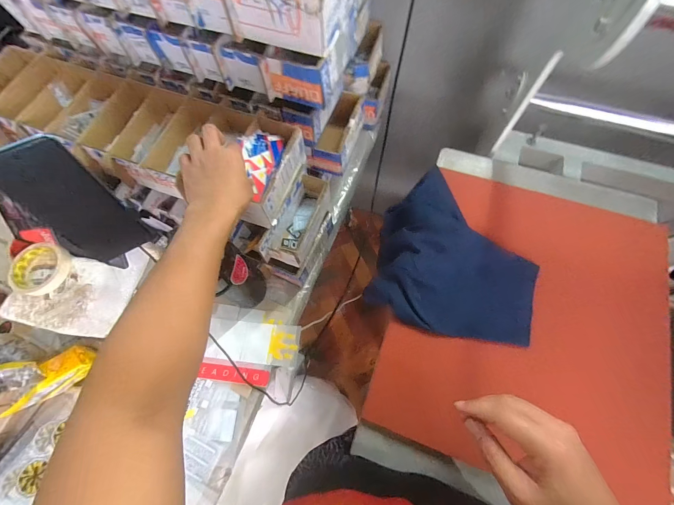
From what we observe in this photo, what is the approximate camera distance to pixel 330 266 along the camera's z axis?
1432mm

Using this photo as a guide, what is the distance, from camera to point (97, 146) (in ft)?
1.678

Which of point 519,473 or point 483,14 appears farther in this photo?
point 483,14

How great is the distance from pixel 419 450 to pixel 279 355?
292 mm

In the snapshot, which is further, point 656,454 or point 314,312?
point 314,312

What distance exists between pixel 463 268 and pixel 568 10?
0.513 meters

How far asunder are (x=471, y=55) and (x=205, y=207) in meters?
0.732

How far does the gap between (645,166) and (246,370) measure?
1.010m

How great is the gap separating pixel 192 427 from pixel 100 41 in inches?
27.95

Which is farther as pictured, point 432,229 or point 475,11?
point 475,11

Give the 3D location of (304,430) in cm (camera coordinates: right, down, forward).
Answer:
(-10.3, 56.2, 92.7)

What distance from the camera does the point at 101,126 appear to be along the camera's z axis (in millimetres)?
514

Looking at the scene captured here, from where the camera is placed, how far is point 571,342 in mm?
471

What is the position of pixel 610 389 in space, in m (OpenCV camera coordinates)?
(0.411, 0.205, 0.442)

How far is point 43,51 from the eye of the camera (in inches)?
23.45

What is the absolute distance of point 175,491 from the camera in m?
0.212

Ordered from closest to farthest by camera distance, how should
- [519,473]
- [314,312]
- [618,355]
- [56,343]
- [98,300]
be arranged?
[519,473]
[618,355]
[98,300]
[56,343]
[314,312]

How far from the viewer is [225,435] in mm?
539

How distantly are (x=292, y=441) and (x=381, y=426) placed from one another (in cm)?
63.3

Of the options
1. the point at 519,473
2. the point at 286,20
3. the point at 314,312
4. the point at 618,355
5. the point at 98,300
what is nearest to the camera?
the point at 519,473

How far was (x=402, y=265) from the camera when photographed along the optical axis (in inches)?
18.97

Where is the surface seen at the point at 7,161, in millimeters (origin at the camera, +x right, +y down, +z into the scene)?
(-316, -87, 282)

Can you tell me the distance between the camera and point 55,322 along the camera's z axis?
51.3cm
